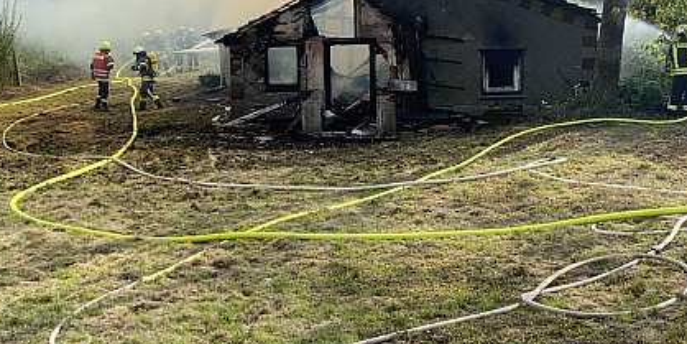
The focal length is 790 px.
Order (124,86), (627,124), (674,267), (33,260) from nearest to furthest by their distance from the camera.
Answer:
(674,267)
(33,260)
(627,124)
(124,86)

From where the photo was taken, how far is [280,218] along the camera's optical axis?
27.0 ft

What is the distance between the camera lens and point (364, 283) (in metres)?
6.04

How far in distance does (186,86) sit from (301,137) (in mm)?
10760

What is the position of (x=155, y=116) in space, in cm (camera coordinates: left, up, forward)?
(386, 118, 1687)

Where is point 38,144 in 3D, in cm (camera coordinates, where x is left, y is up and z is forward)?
(497, 48, 1361)

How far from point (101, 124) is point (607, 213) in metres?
11.0

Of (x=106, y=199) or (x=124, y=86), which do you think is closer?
(x=106, y=199)

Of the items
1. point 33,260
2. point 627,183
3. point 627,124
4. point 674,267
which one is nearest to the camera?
point 674,267

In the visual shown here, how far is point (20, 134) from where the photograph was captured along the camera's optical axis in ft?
48.1

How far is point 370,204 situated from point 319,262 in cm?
209

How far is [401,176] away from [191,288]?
14.4ft

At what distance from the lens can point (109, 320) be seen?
18.4ft

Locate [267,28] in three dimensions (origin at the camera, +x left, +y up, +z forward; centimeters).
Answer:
(142, 269, 1500)

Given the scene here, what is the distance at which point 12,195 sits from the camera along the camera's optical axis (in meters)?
9.96

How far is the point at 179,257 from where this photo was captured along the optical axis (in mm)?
7078

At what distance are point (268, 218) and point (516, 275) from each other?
3166 millimetres

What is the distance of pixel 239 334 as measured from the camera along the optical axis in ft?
17.1

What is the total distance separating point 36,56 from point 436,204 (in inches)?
844

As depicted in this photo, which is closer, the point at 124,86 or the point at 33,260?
the point at 33,260

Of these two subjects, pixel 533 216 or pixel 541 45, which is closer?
pixel 533 216

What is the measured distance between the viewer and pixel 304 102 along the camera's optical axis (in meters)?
13.8

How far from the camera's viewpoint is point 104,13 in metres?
34.9
